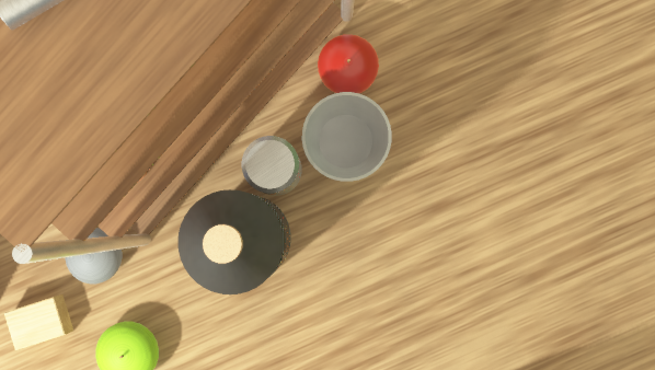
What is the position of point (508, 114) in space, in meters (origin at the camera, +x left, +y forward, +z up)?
(-0.184, 1.276, 0.072)

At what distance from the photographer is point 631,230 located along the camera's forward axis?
50.10 inches

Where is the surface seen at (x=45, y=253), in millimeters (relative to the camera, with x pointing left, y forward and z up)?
(181, 795, -44)

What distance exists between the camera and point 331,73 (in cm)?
122.6

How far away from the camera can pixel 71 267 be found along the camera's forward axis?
122.5cm

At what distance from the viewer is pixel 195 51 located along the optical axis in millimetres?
762

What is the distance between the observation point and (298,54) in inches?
50.07

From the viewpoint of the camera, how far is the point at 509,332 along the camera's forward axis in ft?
4.166

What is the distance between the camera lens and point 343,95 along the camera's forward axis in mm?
1201

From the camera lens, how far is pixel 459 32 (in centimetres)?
127.8

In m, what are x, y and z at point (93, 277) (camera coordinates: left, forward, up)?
(0.231, 1.225, -0.092)

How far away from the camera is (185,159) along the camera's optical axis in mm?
1099
